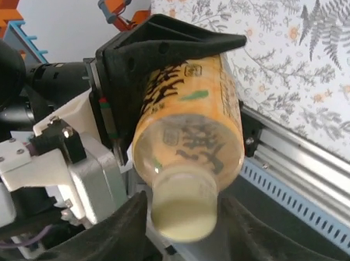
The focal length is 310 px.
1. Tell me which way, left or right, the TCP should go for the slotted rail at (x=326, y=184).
Compared with the jaws, the slotted rail at (x=326, y=184) is off to the right.
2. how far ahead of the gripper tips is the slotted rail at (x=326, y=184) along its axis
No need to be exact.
The slotted rail at (x=326, y=184) lies ahead of the gripper tips, along the gripper axis, by 18 cm.
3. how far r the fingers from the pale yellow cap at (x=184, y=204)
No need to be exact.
The separation between the fingertips and the pale yellow cap at (x=184, y=204) measures 2 cm.
